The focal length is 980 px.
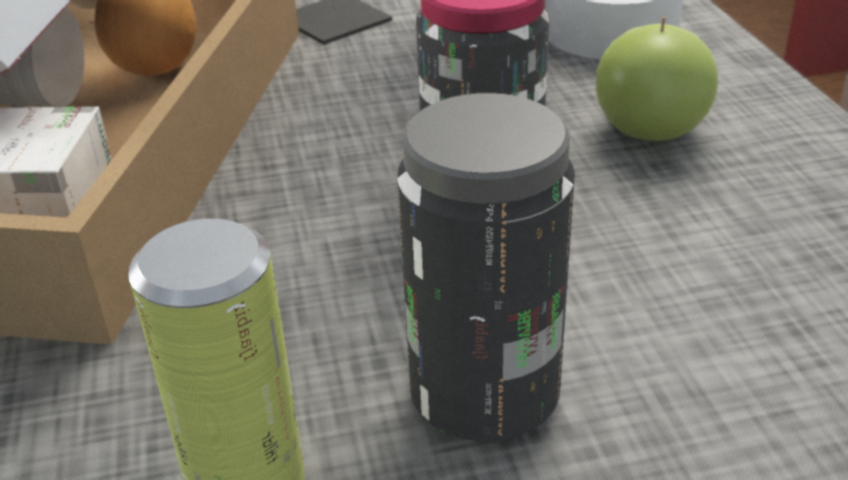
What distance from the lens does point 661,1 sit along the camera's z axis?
0.768m

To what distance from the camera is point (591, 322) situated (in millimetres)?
533

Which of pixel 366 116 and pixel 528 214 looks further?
pixel 366 116

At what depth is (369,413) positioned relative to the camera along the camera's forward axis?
484 millimetres

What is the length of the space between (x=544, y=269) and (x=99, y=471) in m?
0.230

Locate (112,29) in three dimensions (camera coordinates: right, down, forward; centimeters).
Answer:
(-23.4, -15.8, 73.7)

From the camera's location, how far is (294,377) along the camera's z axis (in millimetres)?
506

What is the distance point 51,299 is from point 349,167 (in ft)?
0.742

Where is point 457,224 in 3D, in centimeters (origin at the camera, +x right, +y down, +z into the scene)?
(1.3, -0.6, 38.8)

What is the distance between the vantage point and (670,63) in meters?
0.635

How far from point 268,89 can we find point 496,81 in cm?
26.3

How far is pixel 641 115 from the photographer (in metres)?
0.648

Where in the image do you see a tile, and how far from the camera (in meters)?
(338, 19), 0.863 meters

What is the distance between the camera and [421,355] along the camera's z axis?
447 millimetres

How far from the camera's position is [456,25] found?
0.551 meters

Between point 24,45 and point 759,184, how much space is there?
0.460 meters

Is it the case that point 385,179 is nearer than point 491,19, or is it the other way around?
point 491,19

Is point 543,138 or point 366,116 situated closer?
point 543,138

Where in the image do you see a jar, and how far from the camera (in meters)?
(485, 262), 0.397 meters
